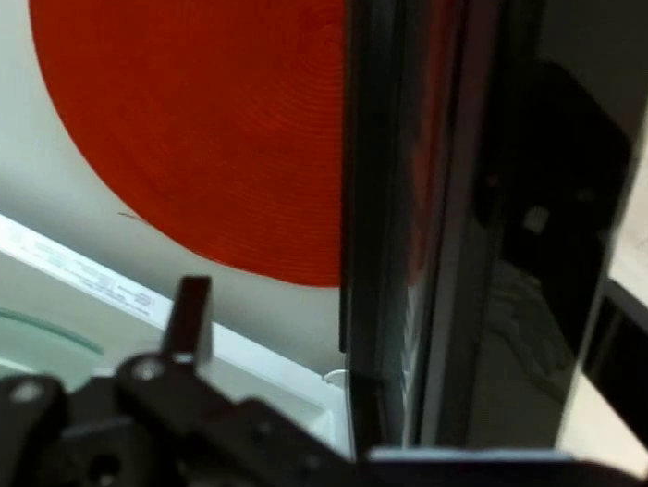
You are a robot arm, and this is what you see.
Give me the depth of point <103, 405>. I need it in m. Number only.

0.110

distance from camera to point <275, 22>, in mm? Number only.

403

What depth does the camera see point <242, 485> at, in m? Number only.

0.085

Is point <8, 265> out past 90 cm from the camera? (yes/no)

No.

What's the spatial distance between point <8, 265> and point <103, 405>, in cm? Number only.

35.5

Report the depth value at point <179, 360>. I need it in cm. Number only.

12.0

